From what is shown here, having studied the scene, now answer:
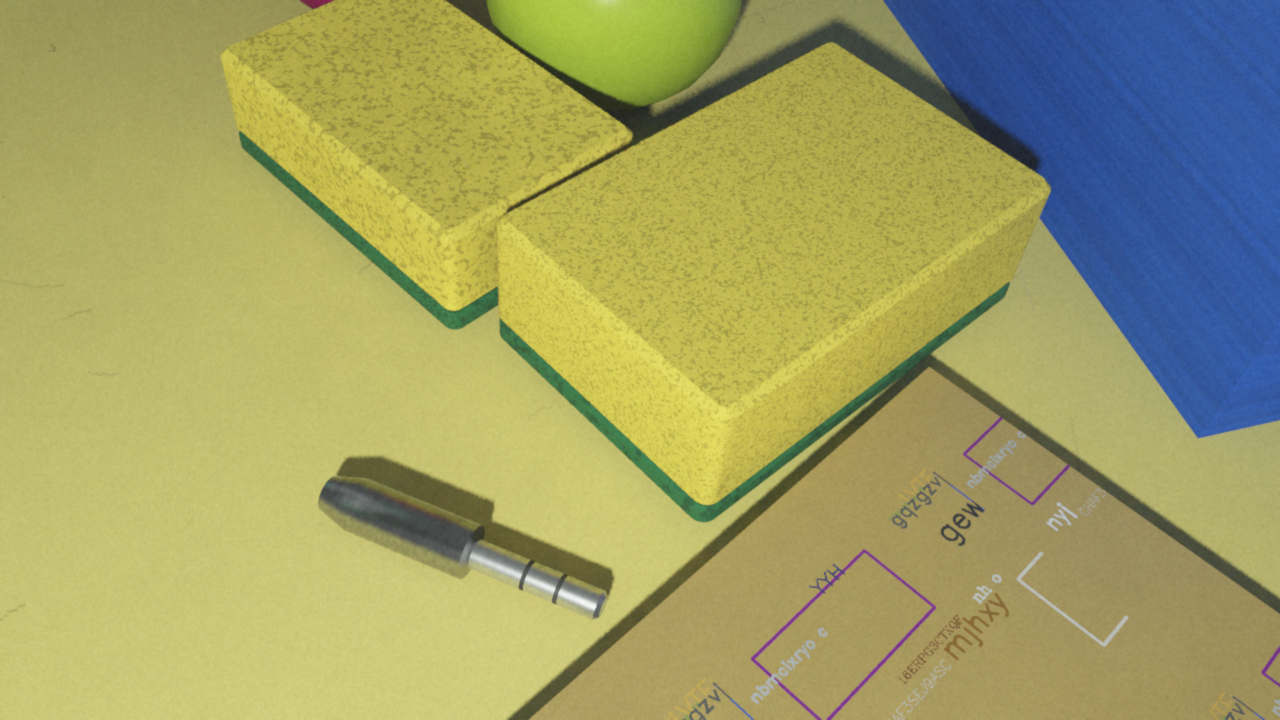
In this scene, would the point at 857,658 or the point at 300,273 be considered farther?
the point at 300,273

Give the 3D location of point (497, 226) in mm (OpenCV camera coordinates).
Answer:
(-32, -30, 268)

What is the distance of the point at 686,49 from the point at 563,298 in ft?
0.323

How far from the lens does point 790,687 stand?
232mm

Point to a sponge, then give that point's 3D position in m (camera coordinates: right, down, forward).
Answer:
(412, 136), at (-0.055, -0.054, 0.293)

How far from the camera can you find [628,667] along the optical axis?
0.762 feet

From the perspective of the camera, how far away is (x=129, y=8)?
0.373 m

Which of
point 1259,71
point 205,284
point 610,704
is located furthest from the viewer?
point 205,284

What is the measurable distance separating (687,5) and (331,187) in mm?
103

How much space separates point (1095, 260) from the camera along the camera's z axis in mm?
318

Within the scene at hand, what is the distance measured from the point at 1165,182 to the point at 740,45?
146mm

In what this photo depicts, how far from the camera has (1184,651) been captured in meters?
0.243

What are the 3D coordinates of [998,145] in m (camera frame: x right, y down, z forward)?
(0.105, -0.063, 0.353)

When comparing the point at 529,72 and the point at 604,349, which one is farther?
the point at 529,72

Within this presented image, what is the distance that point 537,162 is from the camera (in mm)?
290

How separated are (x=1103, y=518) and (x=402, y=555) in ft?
0.498

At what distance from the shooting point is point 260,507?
26.0 cm

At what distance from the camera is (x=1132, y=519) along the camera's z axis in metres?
0.263
